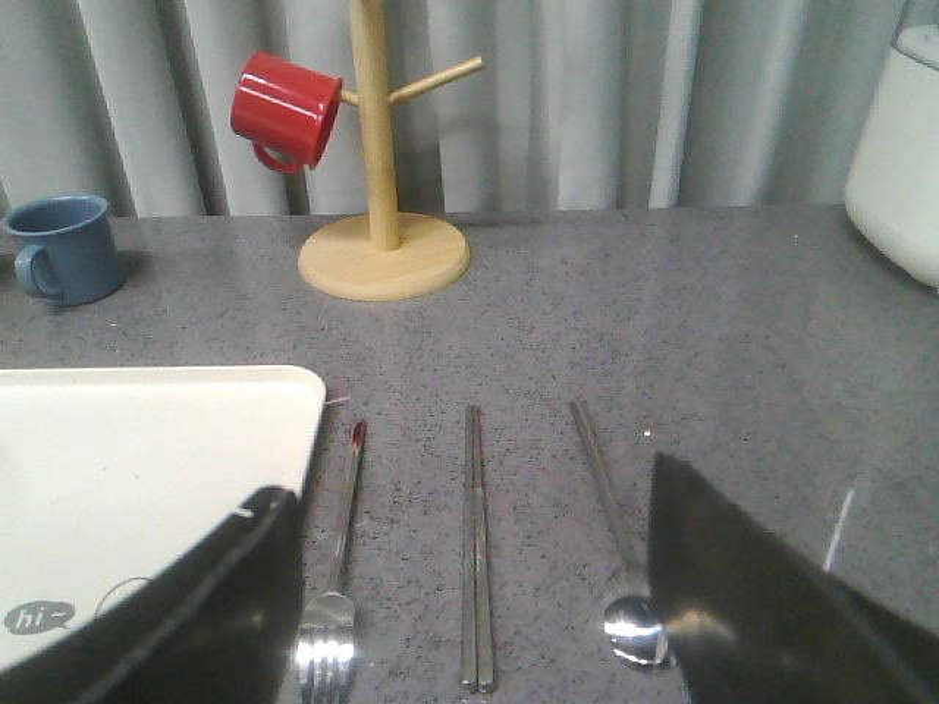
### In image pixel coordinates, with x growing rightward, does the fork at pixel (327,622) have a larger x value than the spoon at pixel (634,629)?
no

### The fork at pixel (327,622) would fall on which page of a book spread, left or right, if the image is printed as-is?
left

